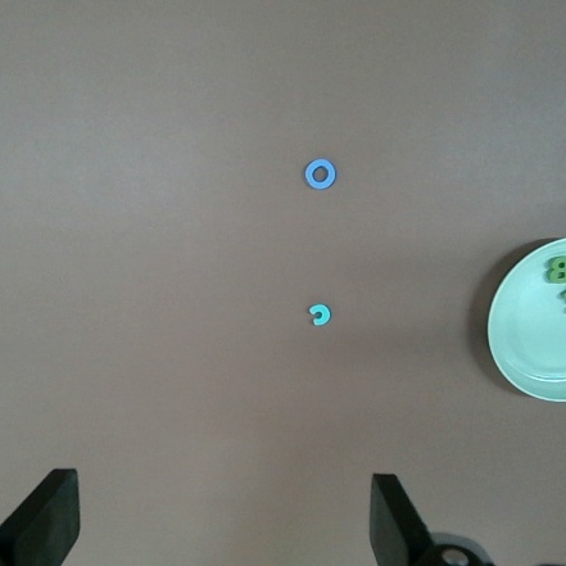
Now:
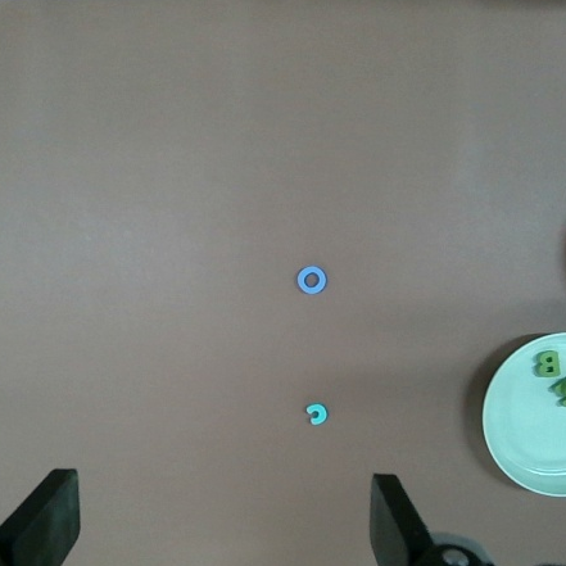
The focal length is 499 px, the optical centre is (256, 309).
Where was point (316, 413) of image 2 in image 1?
[319, 314]
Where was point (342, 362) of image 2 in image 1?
[348, 262]
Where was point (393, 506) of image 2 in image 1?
on the gripper
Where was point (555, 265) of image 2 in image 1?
out of view
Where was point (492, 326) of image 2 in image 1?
[506, 229]
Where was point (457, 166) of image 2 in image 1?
[483, 51]
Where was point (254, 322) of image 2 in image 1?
[259, 218]
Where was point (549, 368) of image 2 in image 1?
[561, 274]
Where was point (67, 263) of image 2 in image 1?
[62, 150]
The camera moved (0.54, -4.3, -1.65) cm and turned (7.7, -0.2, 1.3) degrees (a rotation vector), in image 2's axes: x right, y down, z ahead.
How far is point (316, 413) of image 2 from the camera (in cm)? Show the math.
In image 1: (319, 314)
Lens distortion: small
With the camera's turn undone = (319, 314) rotated by (-7.7, 0.2, -1.3) degrees = (322, 380)
Parallax in y = 380 - 413 = -33 px
Pixels from centre = 380 - 309 = 71 px
Depth = (focal length · move down - pixels from centre · move ahead) / parallax = (499 · (-4.3) - 71 · (-1.65)) / (-33) = (-2145.7 - (-117.15)) / (-33) = -2028.55 / (-33) = 61.5 cm
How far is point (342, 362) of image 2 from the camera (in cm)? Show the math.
In image 1: (348, 262)
Lens distortion: small
With the camera's turn undone = (348, 262) rotated by (-7.7, 0.2, -1.3) degrees = (349, 327)
Parallax in y = 327 - 362 = -35 px
Pixels from centre = 327 - 309 = 18 px
Depth = (focal length · move down - pixels from centre · move ahead) / parallax = (499 · (-4.3) - 18 · (-1.65)) / (-35) = (-2145.7 - (-29.7)) / (-35) = -2116 / (-35) = 60.5 cm
